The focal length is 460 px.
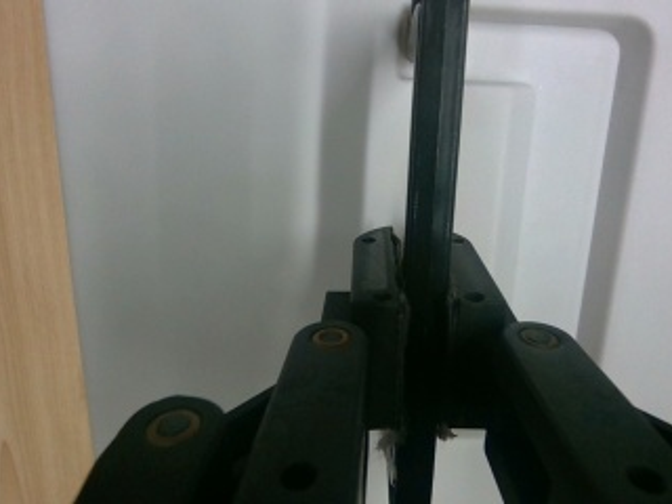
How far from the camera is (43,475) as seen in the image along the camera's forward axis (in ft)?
1.01

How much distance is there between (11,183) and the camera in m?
0.27

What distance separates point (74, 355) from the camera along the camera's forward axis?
28.9 centimetres

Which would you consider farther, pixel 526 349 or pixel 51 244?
pixel 51 244

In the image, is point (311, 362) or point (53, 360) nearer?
point (311, 362)

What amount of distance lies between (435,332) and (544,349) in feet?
0.07

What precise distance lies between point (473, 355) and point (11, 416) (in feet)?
1.08

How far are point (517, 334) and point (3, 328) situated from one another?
1.036ft

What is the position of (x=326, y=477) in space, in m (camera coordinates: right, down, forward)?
(-0.001, 0.024, 0.049)

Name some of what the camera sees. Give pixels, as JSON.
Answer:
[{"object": "bar", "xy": [435, 211]}]

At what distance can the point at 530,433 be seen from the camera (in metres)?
0.06

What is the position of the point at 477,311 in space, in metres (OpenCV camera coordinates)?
(0.024, 0.010, 0.077)

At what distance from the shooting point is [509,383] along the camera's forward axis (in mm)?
67

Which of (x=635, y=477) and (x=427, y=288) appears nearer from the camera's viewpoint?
(x=635, y=477)

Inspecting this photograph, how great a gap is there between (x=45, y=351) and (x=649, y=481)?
323mm

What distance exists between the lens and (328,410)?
2.32 inches

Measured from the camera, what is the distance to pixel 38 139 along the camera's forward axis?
0.26m

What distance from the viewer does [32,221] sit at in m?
0.27
